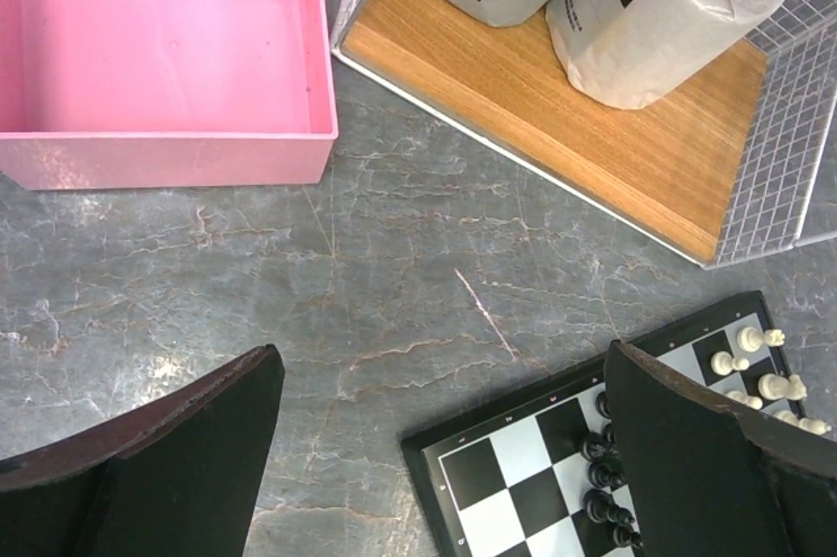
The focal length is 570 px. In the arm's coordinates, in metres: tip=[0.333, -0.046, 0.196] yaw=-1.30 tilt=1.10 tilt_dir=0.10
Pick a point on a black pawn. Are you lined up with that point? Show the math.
Black pawn: at (605, 477)
Spot straight below the gripper: (339, 379)
Offset right in the image ≈ 0.159 m
Offset up in the image ≈ -0.058 m
Image right, in the arm's axes = (cos(yaw), sin(yaw)) = (cos(-1.30), sin(-1.30)) = (0.267, -0.964)
Image up, in the arm's axes = (-sin(yaw), cos(yaw)) = (0.964, 0.267)
Move = offset right * image right + offset up * image up = 0.159 * (0.267, -0.964) + (-0.058) * (0.964, 0.267) = (-0.013, -0.169) m
Target = tip + move = (0.333, -0.046) + (-0.013, -0.169) = (0.320, -0.215) m
Length of the move = sqrt((-0.013)^2 + (-0.169)^2) = 0.169 m
Lined up (within 0.02 m)? 0.169 >= 0.02, so no
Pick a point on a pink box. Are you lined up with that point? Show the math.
Pink box: at (137, 77)
Spot straight below the gripper: (339, 379)
Offset right in the image ≈ -0.117 m
Offset up in the image ≈ 0.160 m
Image right, in the arm's axes = (cos(yaw), sin(yaw)) = (cos(-1.30), sin(-1.30)) = (0.267, -0.964)
Image up, in the arm's axes = (-sin(yaw), cos(yaw)) = (0.964, 0.267)
Move = offset right * image right + offset up * image up = -0.117 * (0.267, -0.964) + 0.160 * (0.964, 0.267) = (0.123, 0.156) m
Target = tip + move = (0.333, -0.046) + (0.123, 0.156) = (0.456, 0.110) m
Length of the move = sqrt(0.123^2 + 0.156^2) = 0.199 m
Lined up (within 0.02 m)? 0.199 >= 0.02, so no
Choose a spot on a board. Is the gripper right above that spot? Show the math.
Board: at (496, 463)
Spot straight below the gripper: (339, 379)
Offset right in the image ≈ 0.090 m
Offset up in the image ≈ -0.048 m
Image right, in the arm's axes = (cos(yaw), sin(yaw)) = (cos(-1.30), sin(-1.30)) = (0.267, -0.964)
Image up, in the arm's axes = (-sin(yaw), cos(yaw)) = (0.964, 0.267)
Move = offset right * image right + offset up * image up = 0.090 * (0.267, -0.964) + (-0.048) * (0.964, 0.267) = (-0.022, -0.100) m
Target = tip + move = (0.333, -0.046) + (-0.022, -0.100) = (0.311, -0.146) m
Length of the move = sqrt((-0.022)^2 + (-0.100)^2) = 0.102 m
Lined up (within 0.02 m)? 0.102 >= 0.02, so no
